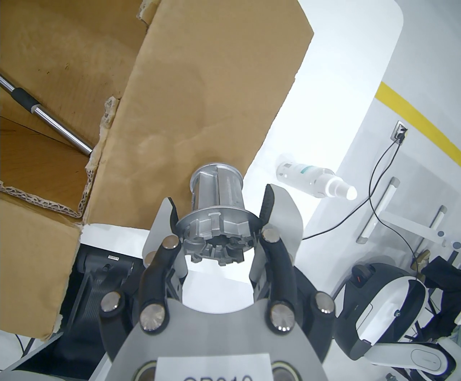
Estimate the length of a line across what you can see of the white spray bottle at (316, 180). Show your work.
Actual size: about 3.9 cm
Edges: (313, 196), (319, 167)
Size in pixels = sqrt((319 - 313)^2 + (196 - 167)^2) = 30 px
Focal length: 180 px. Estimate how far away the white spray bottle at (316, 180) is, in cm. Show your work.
Distance = focal length * actual size / size in pixels = 180 * 3.9 / 30 = 23.4 cm
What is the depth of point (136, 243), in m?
0.304
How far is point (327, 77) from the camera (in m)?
0.283
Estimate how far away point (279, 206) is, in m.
0.097
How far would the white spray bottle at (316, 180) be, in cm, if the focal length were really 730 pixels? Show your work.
Distance = focal length * actual size / size in pixels = 730 * 3.9 / 30 = 94.9 cm
